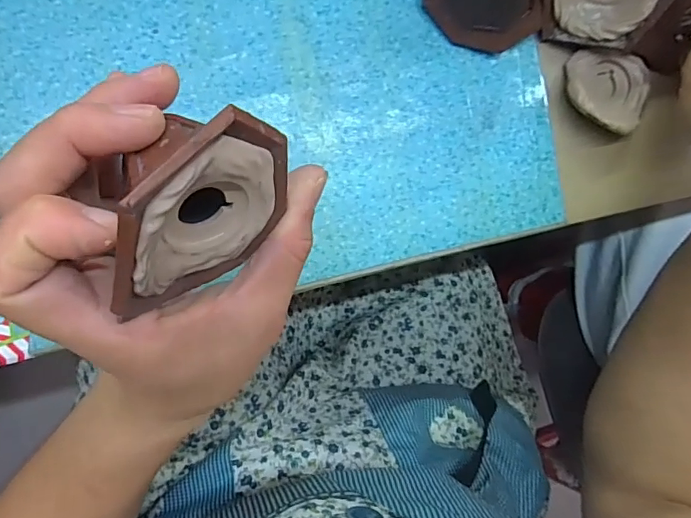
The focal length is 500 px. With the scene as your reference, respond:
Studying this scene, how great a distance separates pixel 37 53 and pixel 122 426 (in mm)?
186

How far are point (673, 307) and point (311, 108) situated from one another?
221 millimetres

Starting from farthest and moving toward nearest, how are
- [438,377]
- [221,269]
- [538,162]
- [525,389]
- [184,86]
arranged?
1. [525,389]
2. [438,377]
3. [538,162]
4. [184,86]
5. [221,269]

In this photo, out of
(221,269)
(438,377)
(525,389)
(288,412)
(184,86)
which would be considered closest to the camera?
(221,269)

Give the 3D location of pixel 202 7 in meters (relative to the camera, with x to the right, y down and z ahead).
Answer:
(-0.074, -0.129, 0.249)

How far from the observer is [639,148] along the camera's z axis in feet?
1.027

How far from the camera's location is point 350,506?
22.8cm

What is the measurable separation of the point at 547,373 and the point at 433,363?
200mm

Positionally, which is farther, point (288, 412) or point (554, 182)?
point (288, 412)

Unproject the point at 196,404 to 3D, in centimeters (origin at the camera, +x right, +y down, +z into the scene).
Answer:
(-5.9, 5.7, 18.7)

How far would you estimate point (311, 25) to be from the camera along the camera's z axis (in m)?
0.265

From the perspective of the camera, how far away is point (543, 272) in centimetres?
70.1

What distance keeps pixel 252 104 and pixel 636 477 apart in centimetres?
30.7

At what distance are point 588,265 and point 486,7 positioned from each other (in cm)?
40.4

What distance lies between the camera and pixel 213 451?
0.356 metres

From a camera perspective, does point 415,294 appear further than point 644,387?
Yes

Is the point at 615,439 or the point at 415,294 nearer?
the point at 615,439

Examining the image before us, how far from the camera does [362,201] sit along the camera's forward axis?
0.899ft

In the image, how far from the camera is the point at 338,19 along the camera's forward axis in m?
0.268

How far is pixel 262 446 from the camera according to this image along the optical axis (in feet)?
1.140

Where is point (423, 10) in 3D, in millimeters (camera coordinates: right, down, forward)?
(40, -135, 279)

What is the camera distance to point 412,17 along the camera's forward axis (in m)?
0.278

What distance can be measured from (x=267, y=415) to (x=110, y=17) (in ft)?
0.932
